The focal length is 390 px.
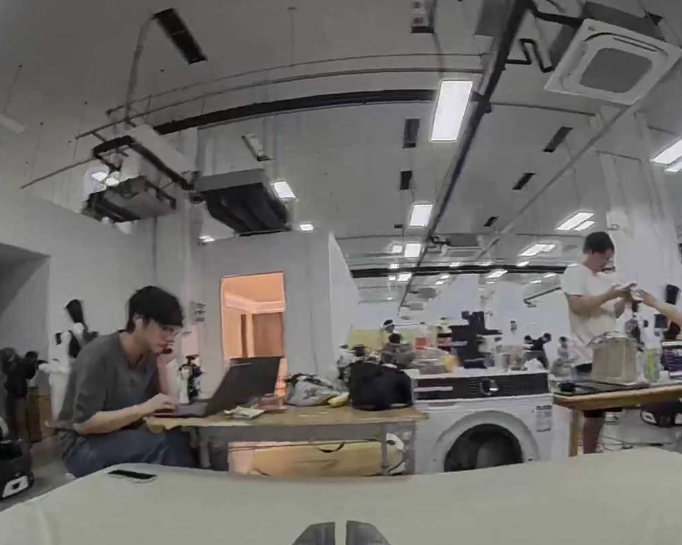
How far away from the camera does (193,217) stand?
6466mm

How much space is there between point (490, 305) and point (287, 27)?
22.111 ft

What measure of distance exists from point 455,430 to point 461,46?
5.398 metres

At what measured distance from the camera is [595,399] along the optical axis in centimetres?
128.7

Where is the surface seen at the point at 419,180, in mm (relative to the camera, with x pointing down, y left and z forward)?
(-2123, -1766, 8600)

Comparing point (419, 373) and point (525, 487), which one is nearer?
point (525, 487)

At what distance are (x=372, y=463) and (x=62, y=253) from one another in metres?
4.887

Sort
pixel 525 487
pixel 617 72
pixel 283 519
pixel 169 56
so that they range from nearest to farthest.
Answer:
pixel 283 519, pixel 525 487, pixel 617 72, pixel 169 56

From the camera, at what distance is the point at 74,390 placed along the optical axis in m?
1.174

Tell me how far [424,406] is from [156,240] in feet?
19.431

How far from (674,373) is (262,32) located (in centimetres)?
565.2

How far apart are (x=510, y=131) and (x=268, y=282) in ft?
18.103

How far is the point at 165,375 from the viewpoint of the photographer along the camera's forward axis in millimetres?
1415

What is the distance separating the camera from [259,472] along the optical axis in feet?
4.832

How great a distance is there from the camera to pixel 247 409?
125.7 cm

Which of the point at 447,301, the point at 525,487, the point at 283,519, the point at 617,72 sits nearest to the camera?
the point at 283,519

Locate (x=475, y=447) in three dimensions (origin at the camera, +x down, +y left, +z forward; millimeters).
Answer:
(679, -547, 1366)

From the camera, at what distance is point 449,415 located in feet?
4.487

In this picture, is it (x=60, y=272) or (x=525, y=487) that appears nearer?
(x=525, y=487)

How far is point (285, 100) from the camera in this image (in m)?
4.065

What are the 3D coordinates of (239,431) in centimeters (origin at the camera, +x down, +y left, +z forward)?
(57.0, 37.4, 128.8)

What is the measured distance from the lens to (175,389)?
1.415m
